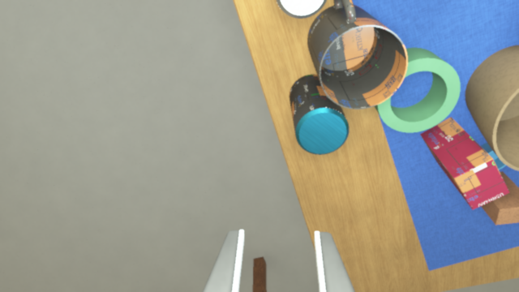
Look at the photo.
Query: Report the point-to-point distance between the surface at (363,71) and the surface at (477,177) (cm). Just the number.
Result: 20.4
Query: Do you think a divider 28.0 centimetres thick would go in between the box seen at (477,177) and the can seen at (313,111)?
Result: no
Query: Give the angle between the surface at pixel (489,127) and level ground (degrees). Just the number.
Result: 85
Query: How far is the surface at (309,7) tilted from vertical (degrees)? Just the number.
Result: 89
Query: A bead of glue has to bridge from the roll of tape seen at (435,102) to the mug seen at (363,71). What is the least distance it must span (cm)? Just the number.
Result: 2.3
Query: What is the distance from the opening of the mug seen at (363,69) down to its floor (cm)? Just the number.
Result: 12.5
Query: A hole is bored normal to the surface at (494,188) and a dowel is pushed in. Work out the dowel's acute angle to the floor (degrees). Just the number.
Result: 90
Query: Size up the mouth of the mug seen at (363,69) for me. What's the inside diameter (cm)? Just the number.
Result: 9.2
